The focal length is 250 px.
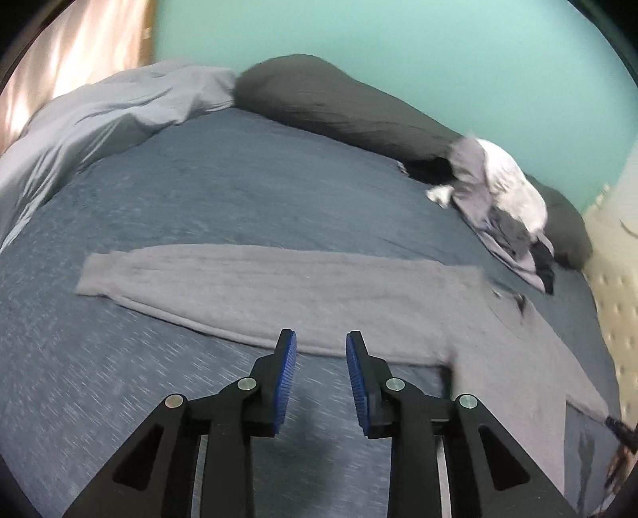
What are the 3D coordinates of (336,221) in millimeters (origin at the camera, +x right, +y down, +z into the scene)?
(30, -89, 431)

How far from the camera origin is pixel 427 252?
0.45m

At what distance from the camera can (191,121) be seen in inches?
22.26

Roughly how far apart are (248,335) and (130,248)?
20.8 centimetres

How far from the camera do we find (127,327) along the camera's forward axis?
19.8cm

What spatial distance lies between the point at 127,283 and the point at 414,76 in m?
1.13

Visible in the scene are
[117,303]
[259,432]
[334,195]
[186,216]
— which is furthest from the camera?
[334,195]

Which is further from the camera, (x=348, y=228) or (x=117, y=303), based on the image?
(x=348, y=228)

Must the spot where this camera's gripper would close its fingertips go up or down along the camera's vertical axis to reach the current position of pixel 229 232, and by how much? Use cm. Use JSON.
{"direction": "up", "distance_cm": 9.2}

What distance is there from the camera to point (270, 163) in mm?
506

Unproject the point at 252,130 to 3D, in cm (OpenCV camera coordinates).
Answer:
(-19.6, -40.9, 60.6)

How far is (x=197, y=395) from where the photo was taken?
0.19 metres

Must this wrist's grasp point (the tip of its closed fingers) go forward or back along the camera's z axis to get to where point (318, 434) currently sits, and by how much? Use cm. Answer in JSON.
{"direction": "forward", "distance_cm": 6.9}

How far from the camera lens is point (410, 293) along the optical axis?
34.1 centimetres

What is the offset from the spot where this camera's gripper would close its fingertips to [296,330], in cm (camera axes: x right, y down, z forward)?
(-2.5, 2.8, 12.4)

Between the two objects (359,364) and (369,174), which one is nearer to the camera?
(359,364)

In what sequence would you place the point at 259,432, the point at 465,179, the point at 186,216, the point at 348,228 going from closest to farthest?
the point at 259,432, the point at 186,216, the point at 348,228, the point at 465,179

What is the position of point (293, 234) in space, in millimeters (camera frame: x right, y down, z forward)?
(-41, -56, 372)

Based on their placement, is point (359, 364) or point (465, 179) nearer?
point (359, 364)

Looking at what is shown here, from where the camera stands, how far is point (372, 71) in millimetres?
744

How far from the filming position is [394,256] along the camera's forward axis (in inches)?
16.28

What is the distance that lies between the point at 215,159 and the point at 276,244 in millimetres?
284

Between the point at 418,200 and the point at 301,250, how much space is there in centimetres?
43.4

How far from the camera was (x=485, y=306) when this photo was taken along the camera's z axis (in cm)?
38.2

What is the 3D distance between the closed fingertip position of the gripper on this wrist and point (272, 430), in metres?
0.07

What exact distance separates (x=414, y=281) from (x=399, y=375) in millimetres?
151

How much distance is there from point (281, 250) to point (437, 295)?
245 millimetres
